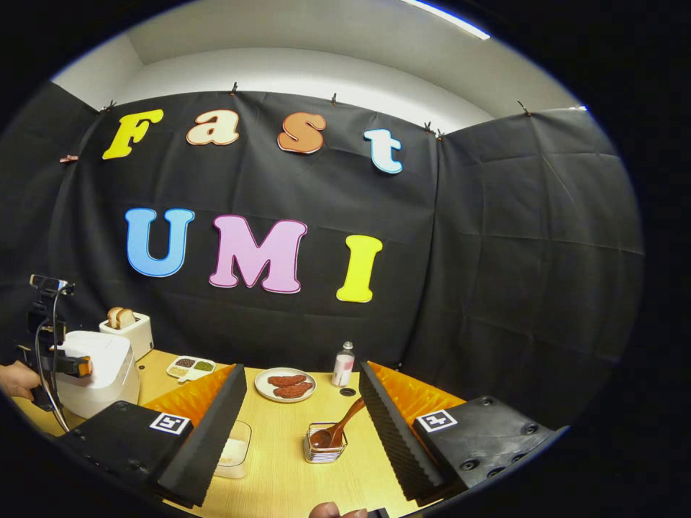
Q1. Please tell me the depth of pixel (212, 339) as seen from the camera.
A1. 0.774 metres.

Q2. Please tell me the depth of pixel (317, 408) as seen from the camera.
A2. 0.539 metres.

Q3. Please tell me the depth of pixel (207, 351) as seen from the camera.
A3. 0.766 metres.

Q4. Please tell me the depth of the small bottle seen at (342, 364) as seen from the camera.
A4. 0.672 metres.

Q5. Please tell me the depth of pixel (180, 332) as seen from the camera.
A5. 0.732 metres.

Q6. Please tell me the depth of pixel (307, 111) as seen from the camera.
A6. 0.882 metres.

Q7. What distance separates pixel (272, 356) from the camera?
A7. Pixel (272, 356) sits about 0.847 metres away.

